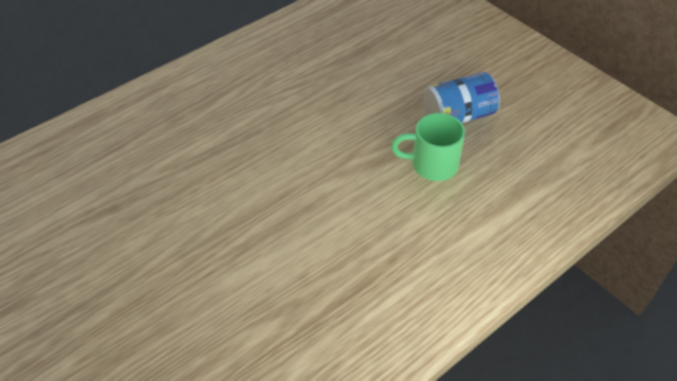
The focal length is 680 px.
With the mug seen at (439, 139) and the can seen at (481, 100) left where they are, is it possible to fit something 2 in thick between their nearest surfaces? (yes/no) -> no
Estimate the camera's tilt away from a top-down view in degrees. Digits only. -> 40
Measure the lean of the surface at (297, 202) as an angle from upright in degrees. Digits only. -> 90
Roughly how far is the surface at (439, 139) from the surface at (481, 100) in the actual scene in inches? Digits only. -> 4
